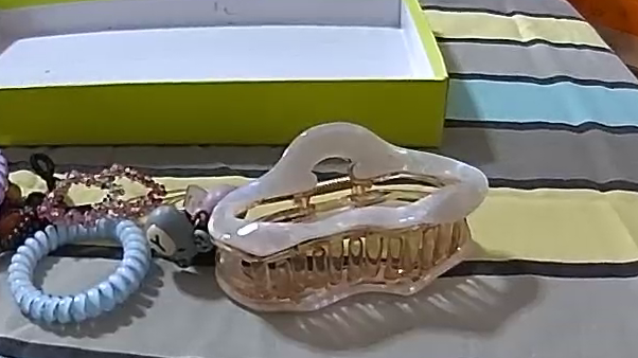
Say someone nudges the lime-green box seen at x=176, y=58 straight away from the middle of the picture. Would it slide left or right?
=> left
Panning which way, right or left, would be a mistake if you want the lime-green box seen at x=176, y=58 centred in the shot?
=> right
